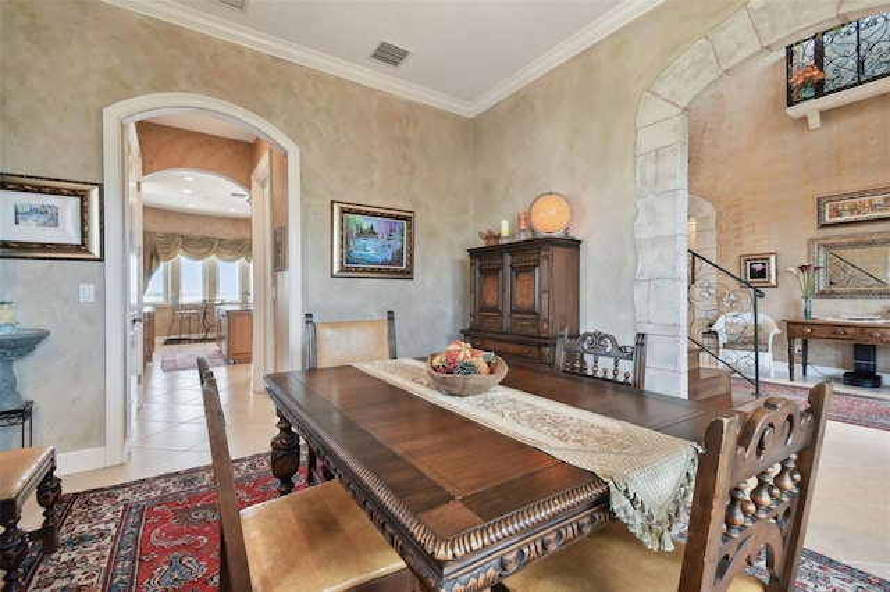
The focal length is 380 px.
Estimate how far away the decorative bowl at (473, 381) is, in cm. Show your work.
Endpoints: (425, 373), (508, 371)
Physical span: about 29.8 cm
Span in the image = sqrt((508 - 425)^2 + (373 - 371)^2) = 83 px
Distance from the camera = focal length * physical span / span in the image = 380 * 29.8 / 83 = 136.4 cm
